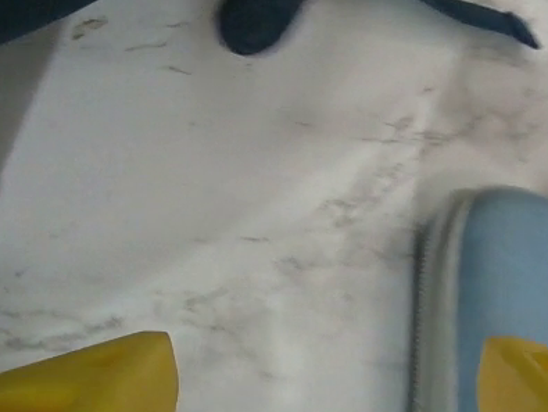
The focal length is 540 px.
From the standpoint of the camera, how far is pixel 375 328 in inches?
7.48

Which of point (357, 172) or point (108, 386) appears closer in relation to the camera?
point (108, 386)

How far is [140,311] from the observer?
6.56 inches

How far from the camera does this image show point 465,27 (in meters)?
0.277

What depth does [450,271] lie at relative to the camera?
0.179 m

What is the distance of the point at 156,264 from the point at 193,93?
67 millimetres

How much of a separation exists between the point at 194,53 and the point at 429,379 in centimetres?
14.5

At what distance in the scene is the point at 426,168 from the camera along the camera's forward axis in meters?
0.229

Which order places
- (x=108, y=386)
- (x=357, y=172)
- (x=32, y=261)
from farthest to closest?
(x=357, y=172) > (x=32, y=261) > (x=108, y=386)

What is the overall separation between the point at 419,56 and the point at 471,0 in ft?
0.216

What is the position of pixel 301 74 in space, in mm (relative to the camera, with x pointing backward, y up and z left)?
(-225, 55, -12)

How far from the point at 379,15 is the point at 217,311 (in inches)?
6.51

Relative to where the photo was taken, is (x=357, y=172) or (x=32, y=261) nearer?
(x=32, y=261)

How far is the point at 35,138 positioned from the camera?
0.177 m

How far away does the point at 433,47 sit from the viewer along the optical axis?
0.858 ft

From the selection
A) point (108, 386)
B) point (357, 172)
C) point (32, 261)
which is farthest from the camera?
point (357, 172)

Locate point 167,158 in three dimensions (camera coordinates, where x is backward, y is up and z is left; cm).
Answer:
(-19.0, 1.6, 3.6)

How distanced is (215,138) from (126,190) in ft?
0.125

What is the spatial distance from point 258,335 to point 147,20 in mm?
125

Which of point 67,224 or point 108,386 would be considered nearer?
point 108,386

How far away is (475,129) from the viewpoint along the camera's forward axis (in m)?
0.249

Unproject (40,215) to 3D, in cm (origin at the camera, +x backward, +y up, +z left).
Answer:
(-16.8, -0.3, 6.9)

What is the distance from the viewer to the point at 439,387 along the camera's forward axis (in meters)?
0.164
